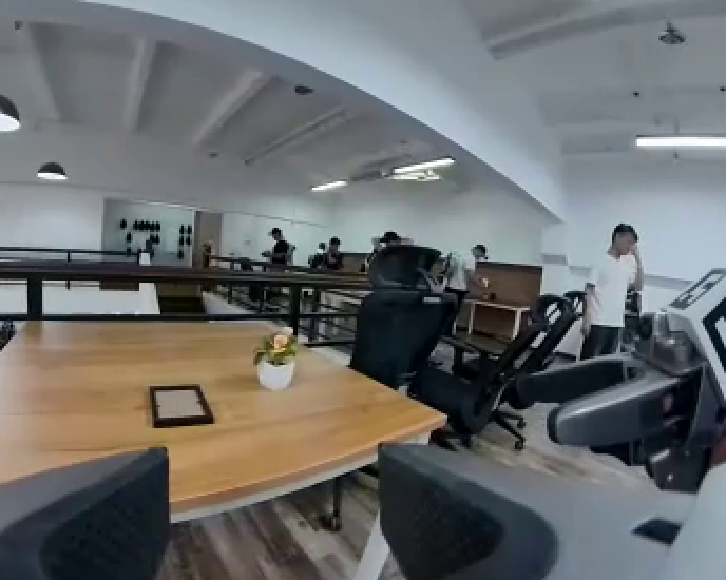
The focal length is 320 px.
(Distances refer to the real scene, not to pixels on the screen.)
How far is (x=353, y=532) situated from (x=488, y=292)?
5.167 metres

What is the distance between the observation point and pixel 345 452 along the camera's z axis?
1.747ft

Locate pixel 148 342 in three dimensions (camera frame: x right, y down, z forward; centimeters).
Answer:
(-67.3, 17.2, 85.0)

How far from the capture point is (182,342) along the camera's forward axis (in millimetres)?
930

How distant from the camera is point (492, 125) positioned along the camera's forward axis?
120.79 inches

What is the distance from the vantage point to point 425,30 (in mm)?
2271

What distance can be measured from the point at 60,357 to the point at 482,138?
11.210 ft

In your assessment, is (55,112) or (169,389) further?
(55,112)

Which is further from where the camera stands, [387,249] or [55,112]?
[55,112]

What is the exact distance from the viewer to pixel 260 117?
15.199ft

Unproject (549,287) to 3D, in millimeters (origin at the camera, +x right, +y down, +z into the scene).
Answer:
(3009, -42, 5049)

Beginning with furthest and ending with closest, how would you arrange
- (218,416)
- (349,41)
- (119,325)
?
(349,41), (119,325), (218,416)

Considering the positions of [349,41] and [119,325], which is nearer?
[119,325]

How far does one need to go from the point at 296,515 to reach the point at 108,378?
1.049 m

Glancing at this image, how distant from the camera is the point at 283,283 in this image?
164.0 centimetres

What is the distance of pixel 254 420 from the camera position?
56.5 cm

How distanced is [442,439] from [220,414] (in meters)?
1.796

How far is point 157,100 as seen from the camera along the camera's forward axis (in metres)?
3.781

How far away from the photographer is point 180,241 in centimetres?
526.9

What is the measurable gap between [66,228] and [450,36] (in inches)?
246.19

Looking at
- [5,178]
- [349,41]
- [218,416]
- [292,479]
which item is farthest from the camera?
[5,178]

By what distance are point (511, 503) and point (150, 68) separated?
16.493ft

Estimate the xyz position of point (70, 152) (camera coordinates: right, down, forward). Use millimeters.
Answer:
(-4805, -2480, 3701)
